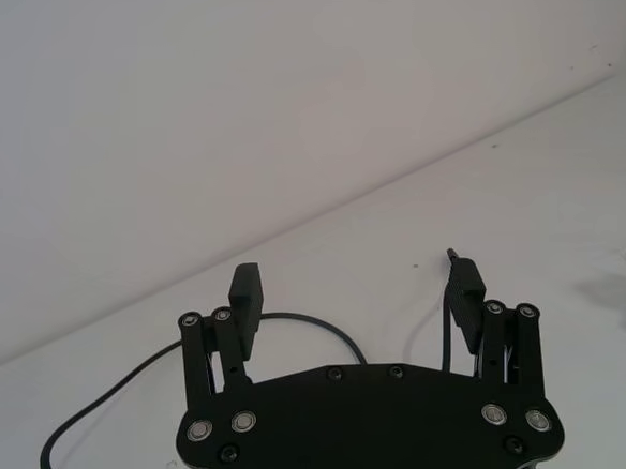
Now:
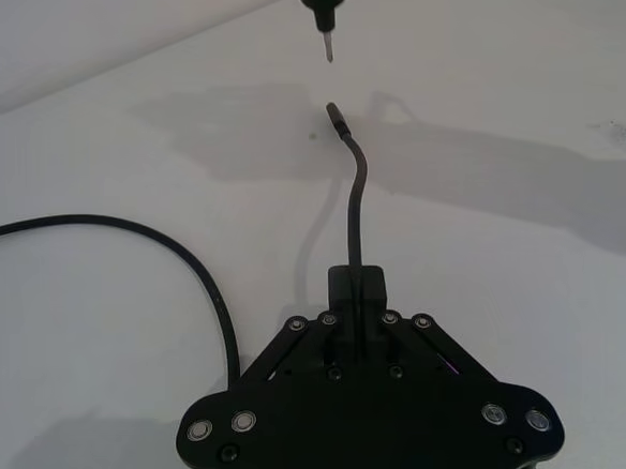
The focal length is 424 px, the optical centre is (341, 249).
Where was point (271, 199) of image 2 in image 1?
[385, 309]
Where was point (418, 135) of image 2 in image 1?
[481, 266]
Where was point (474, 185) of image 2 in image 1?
[519, 297]
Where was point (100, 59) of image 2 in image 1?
[278, 231]
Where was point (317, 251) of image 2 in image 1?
[414, 337]
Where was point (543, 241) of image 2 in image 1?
[568, 330]
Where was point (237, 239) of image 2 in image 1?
[366, 331]
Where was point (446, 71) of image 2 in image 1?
[503, 222]
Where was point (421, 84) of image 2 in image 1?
[485, 232]
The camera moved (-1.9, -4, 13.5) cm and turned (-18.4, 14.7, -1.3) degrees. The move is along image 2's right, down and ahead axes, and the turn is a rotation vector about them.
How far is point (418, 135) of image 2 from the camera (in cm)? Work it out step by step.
Match in image 1: (481, 266)
Lens distortion: small
Without the rotation = (481, 266) rotated by (18.4, -14.7, 1.3) degrees = (371, 130)
Disparity in x = 371 - 418 = -47 px
Pixels from centre = 371 - 341 = 30 px
Depth = (focal length × move right - pixels from centre × move ahead) / disparity = (424 × (-1.9) - 30 × 13.5) / (-47) = (-805.6 - 405) / (-47) = -1210.6 / (-47) = 25.8 cm
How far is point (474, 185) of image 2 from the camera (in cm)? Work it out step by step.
Match in image 1: (519, 297)
Lens distortion: small
Without the rotation = (519, 297) rotated by (18.4, -14.7, 1.3) degrees = (402, 163)
Disparity in x = 402 - 474 = -72 px
Pixels from centre = 402 - 341 = 61 px
Depth = (focal length × move right - pixels from centre × move ahead) / disparity = (424 × (-1.9) - 61 × 13.5) / (-72) = (-805.6 - 823.5) / (-72) = -1629.1 / (-72) = 22.6 cm
